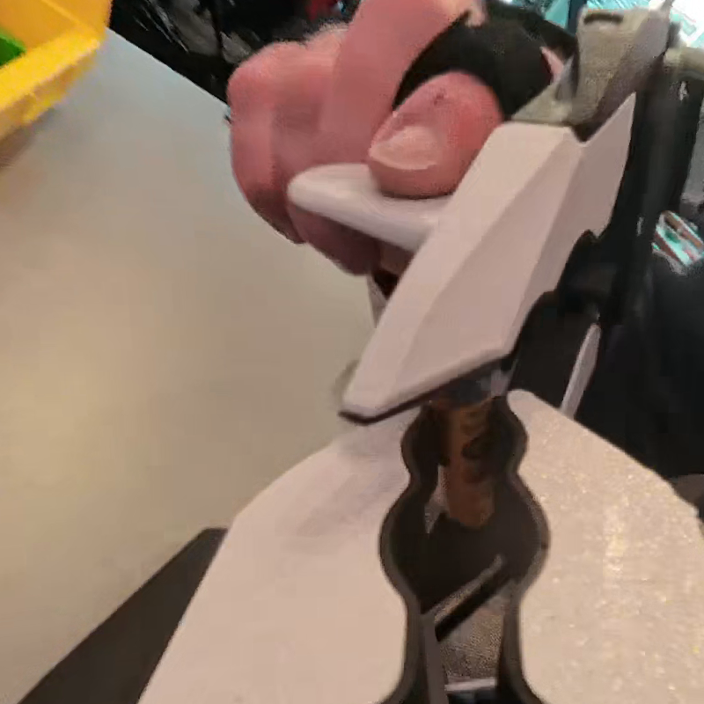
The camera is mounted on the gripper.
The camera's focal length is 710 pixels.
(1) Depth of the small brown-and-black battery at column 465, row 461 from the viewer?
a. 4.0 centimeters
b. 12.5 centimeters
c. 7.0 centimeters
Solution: b
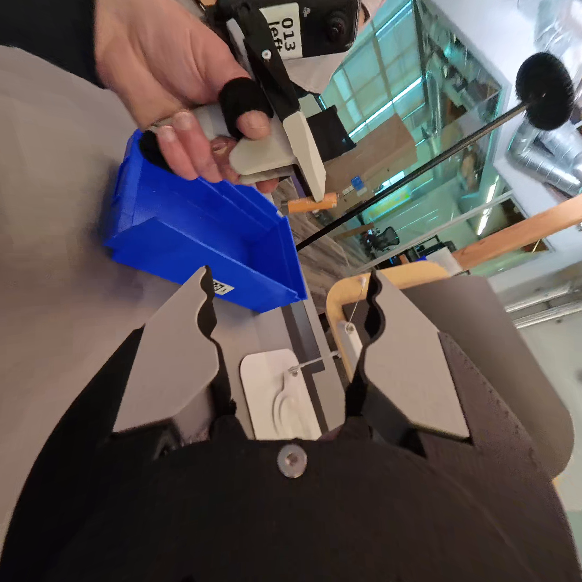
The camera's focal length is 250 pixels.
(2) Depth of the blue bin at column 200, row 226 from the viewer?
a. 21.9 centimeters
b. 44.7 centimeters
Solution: b
